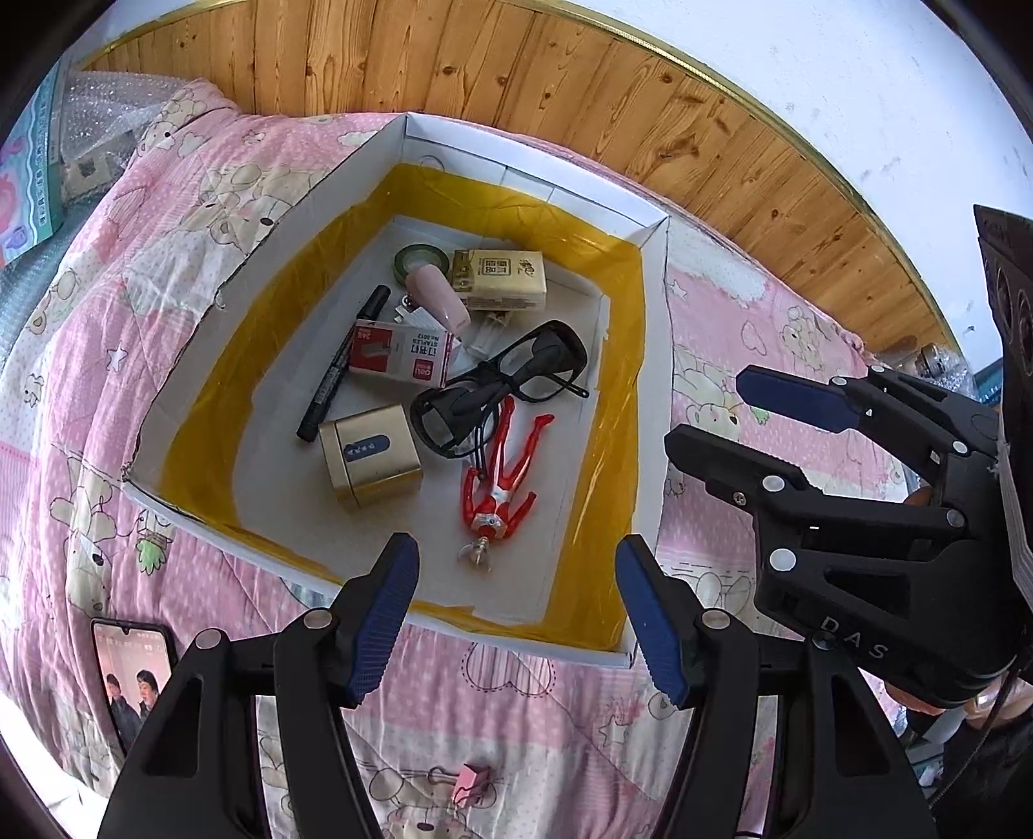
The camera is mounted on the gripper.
Of the two, the gold tin seen at 372,461 and the red staple box seen at 397,361, the one nearest the camera is the gold tin.
From the viewpoint of this photo, the quilt seen at 562,730 is 22.2 centimetres away.
Measured across, the red staple box seen at 397,361 comes to 3.8 centimetres.
